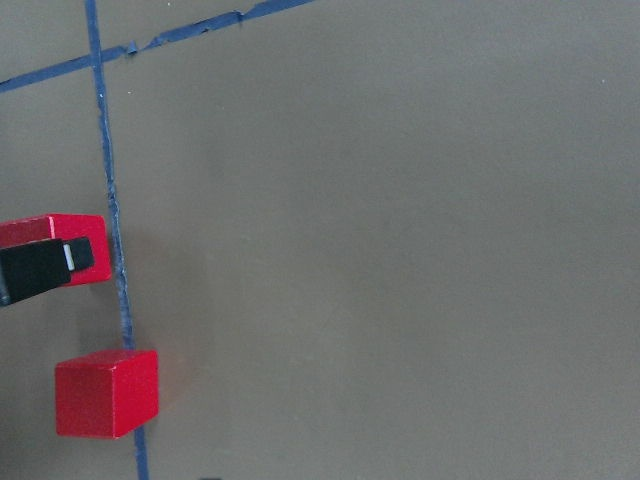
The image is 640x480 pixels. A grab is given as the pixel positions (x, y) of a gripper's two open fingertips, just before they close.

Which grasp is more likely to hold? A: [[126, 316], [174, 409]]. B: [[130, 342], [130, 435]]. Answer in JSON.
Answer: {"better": "B", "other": "slips"}

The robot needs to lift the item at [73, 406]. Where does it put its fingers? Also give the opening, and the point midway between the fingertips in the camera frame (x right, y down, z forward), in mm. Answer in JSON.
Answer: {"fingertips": [[94, 338], [127, 441]], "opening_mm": 79, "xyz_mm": [-155, 111, 341]}

